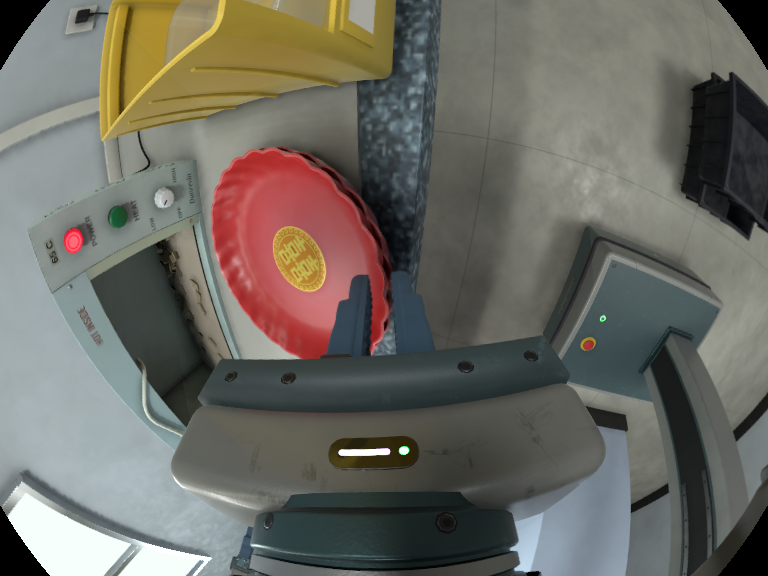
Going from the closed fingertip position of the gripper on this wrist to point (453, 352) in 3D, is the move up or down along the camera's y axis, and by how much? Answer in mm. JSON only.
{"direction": "down", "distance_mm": 19}

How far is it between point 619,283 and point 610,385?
1.214ft

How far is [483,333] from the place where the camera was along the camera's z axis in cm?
101.8

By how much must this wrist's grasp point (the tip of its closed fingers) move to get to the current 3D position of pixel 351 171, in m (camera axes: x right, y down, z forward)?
(-0.022, -0.083, 0.014)

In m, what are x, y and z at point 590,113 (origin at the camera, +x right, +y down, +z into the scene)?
(0.601, -0.508, 0.487)

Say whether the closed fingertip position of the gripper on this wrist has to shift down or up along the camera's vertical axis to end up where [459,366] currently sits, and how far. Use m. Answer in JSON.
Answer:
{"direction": "down", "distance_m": 0.022}

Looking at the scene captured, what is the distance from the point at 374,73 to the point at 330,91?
50 millimetres

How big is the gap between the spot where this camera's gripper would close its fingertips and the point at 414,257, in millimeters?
55

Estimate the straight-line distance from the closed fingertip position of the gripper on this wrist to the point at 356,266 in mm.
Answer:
45

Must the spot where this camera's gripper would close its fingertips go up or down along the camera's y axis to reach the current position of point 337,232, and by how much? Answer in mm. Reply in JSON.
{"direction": "up", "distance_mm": 41}

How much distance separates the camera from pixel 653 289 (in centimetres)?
42.2

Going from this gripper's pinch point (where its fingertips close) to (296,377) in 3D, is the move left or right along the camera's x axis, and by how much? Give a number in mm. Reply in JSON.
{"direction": "left", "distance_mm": 24}

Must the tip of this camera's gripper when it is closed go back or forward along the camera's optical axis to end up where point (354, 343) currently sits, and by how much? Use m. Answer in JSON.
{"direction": "back", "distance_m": 0.061}

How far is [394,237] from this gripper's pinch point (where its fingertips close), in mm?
48

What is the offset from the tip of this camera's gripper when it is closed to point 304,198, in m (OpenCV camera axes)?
(-0.060, -0.068, 0.027)

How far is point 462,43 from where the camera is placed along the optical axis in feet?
1.772

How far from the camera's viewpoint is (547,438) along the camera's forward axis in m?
0.044

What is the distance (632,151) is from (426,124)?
0.841 meters

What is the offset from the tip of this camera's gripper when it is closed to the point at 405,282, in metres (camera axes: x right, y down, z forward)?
(0.013, -0.002, -0.020)

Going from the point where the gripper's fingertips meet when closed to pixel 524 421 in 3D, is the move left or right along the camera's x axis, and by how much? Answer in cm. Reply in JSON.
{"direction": "right", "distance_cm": 3.4}
